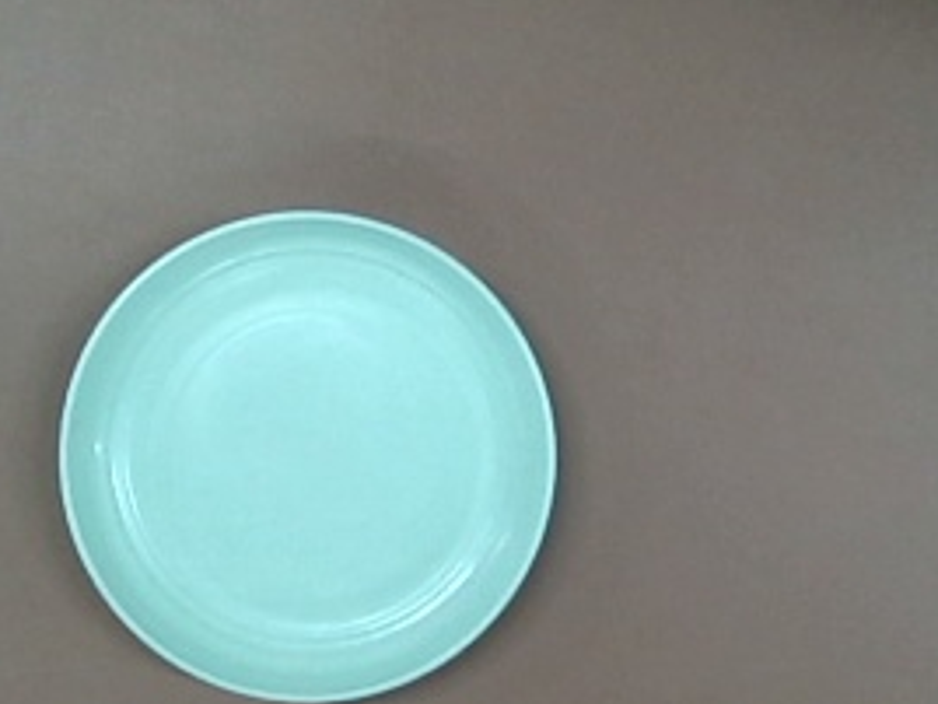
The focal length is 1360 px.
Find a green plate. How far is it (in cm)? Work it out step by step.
Position in the image: (306, 429)
Opposite edges: (61, 458), (554, 458)
Size in the image = 554 - 61 = 493 px
Physical size ~ 19.8 cm
Distance from the camera = focal length * physical size / size in the image = 1360 * 19.8 / 493 = 54.6 cm
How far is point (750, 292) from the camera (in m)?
0.58
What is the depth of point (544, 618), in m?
0.58
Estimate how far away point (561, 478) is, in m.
0.58
